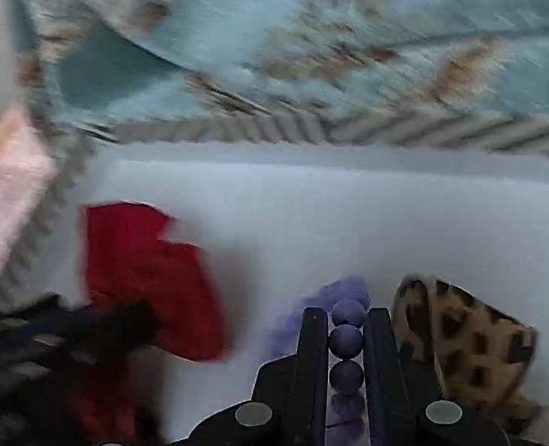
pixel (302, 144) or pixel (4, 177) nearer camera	pixel (302, 144)
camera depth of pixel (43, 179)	370 millimetres
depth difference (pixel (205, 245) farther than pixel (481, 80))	46 millimetres
